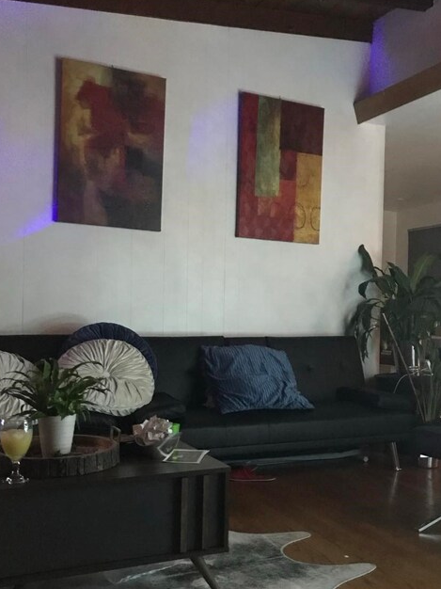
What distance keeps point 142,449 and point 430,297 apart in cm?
293

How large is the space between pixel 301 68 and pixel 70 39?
1665mm

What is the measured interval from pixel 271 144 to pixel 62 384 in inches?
115

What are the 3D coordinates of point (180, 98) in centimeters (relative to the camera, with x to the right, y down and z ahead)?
(-27, -132, 451)

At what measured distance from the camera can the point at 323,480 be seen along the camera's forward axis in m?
3.93

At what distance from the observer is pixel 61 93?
416 centimetres

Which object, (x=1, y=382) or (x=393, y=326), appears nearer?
(x=1, y=382)

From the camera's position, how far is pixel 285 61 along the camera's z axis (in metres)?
4.82

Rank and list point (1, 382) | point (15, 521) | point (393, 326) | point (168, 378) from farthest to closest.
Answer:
1. point (393, 326)
2. point (168, 378)
3. point (1, 382)
4. point (15, 521)

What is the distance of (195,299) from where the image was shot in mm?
4532

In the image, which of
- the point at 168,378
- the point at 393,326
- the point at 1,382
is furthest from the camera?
the point at 393,326

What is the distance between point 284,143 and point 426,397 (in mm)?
2064

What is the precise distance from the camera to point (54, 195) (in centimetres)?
415

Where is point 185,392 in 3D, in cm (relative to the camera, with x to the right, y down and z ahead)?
(-22, 62, 409)

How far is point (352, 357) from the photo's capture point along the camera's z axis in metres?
4.73

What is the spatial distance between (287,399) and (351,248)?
160 cm

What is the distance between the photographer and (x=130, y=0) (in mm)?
4331

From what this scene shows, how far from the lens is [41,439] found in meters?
2.24

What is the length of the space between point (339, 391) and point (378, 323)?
807mm

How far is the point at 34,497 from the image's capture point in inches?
81.4

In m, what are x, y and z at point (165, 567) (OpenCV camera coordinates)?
(-0.21, 1.07, 2.52)

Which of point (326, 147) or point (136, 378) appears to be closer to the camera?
point (136, 378)

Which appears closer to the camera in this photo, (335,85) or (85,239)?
(85,239)
